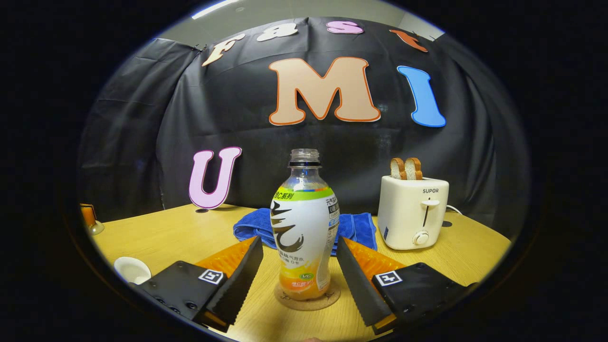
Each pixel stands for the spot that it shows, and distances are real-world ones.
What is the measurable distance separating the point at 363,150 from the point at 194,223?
620mm

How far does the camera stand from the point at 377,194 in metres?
0.47

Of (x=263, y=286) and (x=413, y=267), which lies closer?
(x=413, y=267)

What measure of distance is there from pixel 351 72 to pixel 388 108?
8.00 inches

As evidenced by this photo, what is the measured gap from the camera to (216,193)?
1.841 ft

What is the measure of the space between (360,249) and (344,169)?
394 millimetres

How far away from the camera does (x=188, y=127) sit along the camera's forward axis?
1.990ft

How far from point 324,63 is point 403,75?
31.8 centimetres

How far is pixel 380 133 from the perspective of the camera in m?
0.43

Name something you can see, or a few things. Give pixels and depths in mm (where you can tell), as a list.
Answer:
- coaster (308, 304)
- teacup (132, 270)
- water bottle (304, 237)
- toaster (412, 211): 223 mm

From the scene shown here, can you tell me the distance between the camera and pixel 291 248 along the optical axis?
11.6cm

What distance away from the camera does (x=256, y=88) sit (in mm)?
509

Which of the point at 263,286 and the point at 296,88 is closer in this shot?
the point at 263,286

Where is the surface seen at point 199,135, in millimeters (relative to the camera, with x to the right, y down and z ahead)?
(-527, -224, 604)

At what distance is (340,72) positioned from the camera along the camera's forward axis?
0.42m

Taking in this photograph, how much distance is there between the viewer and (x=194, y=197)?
0.58 metres

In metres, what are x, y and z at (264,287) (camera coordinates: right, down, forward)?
(-0.065, 0.206, 0.174)

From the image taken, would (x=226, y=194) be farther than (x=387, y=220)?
Yes
